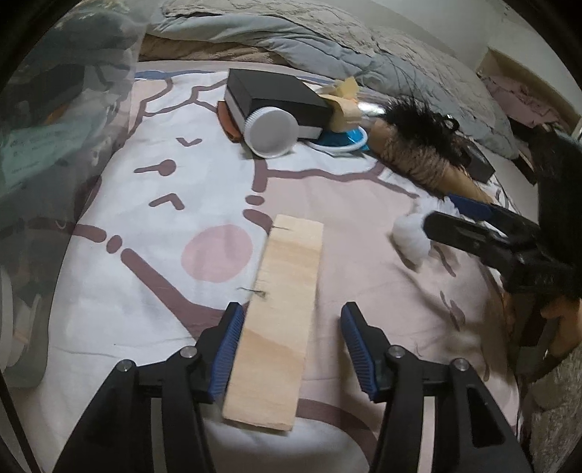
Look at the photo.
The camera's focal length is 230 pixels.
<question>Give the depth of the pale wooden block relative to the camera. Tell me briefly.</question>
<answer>Roughly 10.7 centimeters.</answer>
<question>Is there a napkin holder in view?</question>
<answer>nope</answer>
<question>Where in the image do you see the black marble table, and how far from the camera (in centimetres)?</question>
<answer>I can't answer that: there isn't a black marble table in the photo.</answer>
